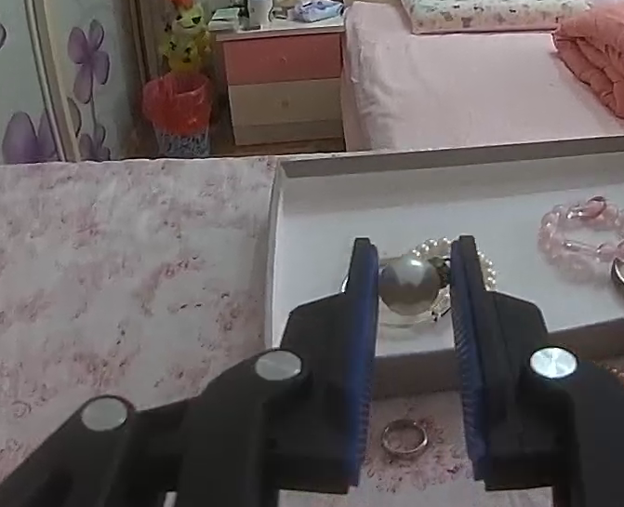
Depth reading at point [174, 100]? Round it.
About 1.98m.
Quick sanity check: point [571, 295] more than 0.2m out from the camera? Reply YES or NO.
YES.
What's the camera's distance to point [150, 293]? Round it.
About 0.37m.
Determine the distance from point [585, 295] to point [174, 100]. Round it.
About 1.87m.
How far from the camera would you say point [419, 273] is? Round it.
About 0.13m.
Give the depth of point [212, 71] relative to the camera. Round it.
About 2.13m.
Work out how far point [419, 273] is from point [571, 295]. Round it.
About 0.25m.
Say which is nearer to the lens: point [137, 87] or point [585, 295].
Point [585, 295].
